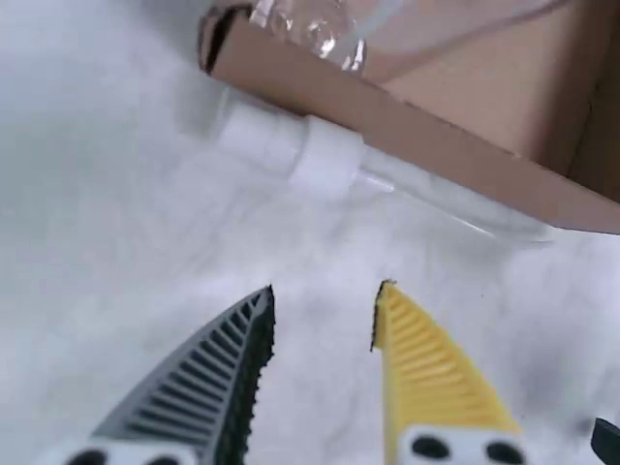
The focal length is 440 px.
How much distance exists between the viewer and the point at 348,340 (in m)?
0.165

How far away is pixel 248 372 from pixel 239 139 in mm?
81

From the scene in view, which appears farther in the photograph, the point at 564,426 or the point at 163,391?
the point at 564,426

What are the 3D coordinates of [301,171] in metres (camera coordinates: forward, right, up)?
(0.156, -0.003, 0.022)

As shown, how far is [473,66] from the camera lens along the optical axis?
179 mm

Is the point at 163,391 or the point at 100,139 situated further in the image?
the point at 100,139

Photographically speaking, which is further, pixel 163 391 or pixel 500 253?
pixel 500 253

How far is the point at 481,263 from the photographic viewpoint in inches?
7.34

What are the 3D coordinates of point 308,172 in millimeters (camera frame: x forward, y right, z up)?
(157, -1, 22)

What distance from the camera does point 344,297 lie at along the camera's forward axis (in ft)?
0.539

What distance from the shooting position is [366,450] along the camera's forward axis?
171 mm

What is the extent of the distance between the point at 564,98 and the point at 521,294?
8.9 centimetres

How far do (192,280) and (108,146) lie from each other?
0.161 feet

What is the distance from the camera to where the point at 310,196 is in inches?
6.23

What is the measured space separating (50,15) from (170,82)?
3.8cm

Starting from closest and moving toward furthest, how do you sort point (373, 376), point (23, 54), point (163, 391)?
1. point (163, 391)
2. point (23, 54)
3. point (373, 376)

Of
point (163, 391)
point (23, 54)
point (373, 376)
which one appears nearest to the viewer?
point (163, 391)

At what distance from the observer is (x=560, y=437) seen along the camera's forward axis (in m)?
0.207

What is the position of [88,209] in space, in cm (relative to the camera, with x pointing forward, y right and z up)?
(13.4, -6.8, 0.7)

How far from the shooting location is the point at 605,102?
0.610 feet

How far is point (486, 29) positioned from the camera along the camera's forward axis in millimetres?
179

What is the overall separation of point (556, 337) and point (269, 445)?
0.139 metres

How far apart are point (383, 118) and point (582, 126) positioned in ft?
0.393
